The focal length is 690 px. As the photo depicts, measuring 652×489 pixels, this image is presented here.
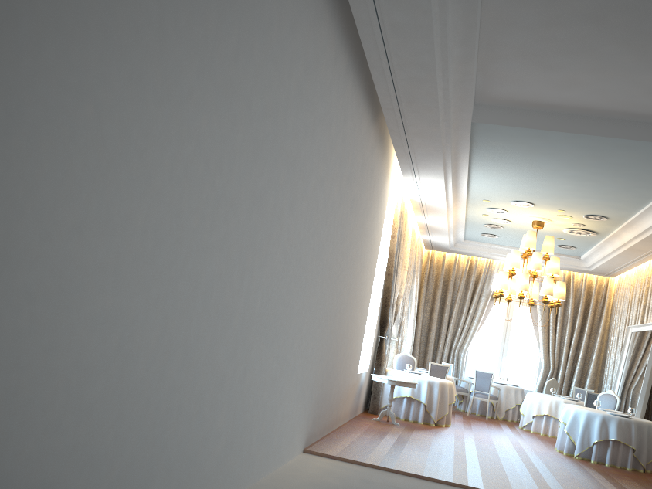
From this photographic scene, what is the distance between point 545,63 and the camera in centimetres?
733

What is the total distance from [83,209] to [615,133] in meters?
7.41

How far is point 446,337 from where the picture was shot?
1852cm

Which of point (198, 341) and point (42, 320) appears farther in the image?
point (198, 341)

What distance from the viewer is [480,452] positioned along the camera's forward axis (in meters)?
10.2

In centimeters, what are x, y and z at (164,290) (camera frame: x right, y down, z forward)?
(-84, 24, 355)

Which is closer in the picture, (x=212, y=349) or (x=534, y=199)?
(x=212, y=349)

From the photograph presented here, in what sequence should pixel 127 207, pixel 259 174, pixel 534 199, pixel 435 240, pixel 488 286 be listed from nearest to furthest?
pixel 127 207 → pixel 259 174 → pixel 534 199 → pixel 435 240 → pixel 488 286

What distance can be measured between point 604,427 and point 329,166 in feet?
25.1

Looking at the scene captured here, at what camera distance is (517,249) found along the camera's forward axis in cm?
1763

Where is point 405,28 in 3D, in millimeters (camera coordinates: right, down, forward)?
(682, -1864, 5972)

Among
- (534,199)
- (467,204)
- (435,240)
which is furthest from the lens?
(435,240)

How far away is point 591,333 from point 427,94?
12839mm

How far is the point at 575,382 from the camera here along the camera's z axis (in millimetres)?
17715

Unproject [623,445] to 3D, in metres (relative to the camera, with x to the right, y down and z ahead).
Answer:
(5.01, 3.38, 11.49)

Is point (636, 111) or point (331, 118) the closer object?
point (331, 118)

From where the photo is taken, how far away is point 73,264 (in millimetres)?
2702

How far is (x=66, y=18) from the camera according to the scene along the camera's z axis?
2.44 m

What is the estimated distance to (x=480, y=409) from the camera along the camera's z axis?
16598 mm

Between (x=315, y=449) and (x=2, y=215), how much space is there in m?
6.25

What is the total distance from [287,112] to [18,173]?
3.10 meters

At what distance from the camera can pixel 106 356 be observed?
307 cm

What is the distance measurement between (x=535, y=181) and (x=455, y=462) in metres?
4.76
